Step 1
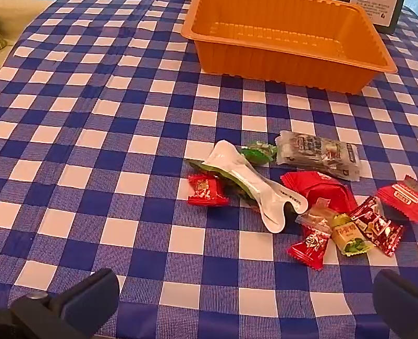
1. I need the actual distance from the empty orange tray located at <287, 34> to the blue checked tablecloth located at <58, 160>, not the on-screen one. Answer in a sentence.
The 3D distance between the empty orange tray located at <287, 34> and the blue checked tablecloth located at <58, 160> comes to 0.420 meters.
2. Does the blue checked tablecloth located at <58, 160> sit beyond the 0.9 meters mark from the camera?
No
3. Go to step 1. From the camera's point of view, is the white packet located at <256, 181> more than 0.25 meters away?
Yes
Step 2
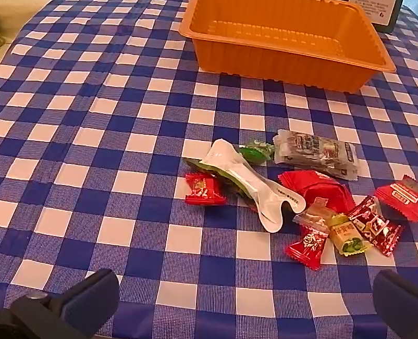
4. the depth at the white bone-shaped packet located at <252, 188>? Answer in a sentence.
Measured from the camera, the white bone-shaped packet located at <252, 188> is 0.328 meters away.
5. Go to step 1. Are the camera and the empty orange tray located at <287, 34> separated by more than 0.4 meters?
Yes
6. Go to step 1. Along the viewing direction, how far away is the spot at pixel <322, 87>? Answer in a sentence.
From where the picture was taken, the spot at pixel <322, 87> is about 0.497 meters away.
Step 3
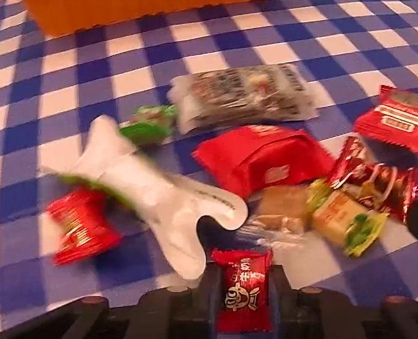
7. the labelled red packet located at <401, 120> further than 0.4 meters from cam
No
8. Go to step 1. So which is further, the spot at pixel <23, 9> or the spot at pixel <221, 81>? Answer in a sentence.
As for the spot at pixel <23, 9> and the spot at pixel <221, 81>, the farther away is the spot at pixel <23, 9>.
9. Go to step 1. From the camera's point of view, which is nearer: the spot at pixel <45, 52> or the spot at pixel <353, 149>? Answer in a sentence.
The nearer to the camera, of the spot at pixel <45, 52> and the spot at pixel <353, 149>, is the spot at pixel <353, 149>.
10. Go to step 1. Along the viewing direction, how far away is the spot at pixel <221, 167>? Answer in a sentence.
The distance from the camera to the spot at pixel <221, 167> is 0.348 meters.
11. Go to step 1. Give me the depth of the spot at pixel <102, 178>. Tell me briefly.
The depth of the spot at pixel <102, 178> is 0.358 meters.
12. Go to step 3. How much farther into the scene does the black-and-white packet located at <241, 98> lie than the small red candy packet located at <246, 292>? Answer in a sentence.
The range offset of the black-and-white packet located at <241, 98> beyond the small red candy packet located at <246, 292> is 0.094 meters.
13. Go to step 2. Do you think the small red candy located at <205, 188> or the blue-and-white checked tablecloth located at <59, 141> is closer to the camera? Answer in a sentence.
In the depth comparison of the small red candy located at <205, 188> and the blue-and-white checked tablecloth located at <59, 141>, the closer one is the small red candy.
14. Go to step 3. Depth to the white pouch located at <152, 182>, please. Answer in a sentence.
Relative to the camera, the white pouch located at <152, 182> sits at a depth of 0.185 meters.
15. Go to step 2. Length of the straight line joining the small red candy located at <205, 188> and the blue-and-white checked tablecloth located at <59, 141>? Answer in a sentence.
The distance of the small red candy located at <205, 188> from the blue-and-white checked tablecloth located at <59, 141> is about 0.168 meters.
